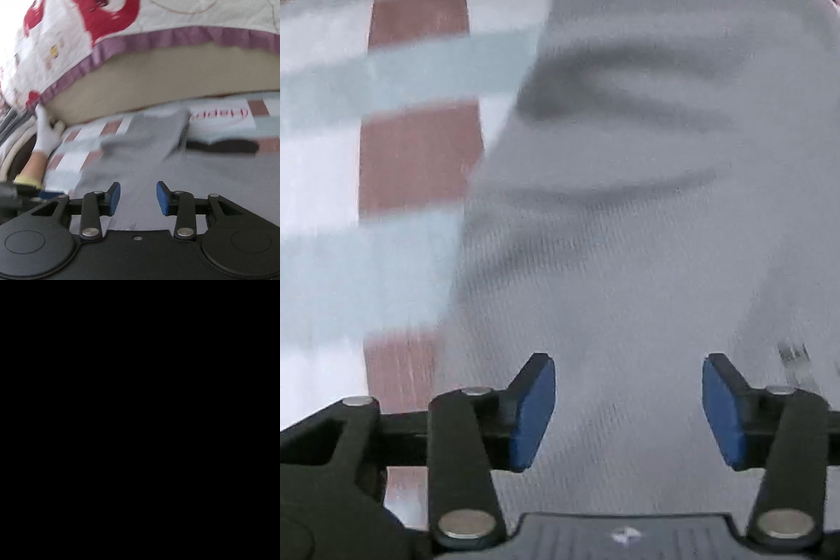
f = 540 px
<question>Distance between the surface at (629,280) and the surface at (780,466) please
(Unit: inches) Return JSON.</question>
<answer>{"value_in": 6.3}</answer>
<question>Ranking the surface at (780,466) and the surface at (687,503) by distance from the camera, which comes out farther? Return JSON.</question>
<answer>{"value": "surface at (687,503)"}</answer>
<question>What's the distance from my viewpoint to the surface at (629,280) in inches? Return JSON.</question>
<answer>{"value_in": 9.1}</answer>
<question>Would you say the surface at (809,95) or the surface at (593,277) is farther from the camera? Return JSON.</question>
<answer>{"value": "surface at (809,95)"}</answer>
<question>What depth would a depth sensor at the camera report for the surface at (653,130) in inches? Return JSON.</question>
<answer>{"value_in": 10.7}</answer>
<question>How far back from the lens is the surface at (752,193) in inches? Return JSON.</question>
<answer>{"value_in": 10.0}</answer>
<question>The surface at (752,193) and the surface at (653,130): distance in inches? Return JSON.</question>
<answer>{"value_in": 2.4}</answer>
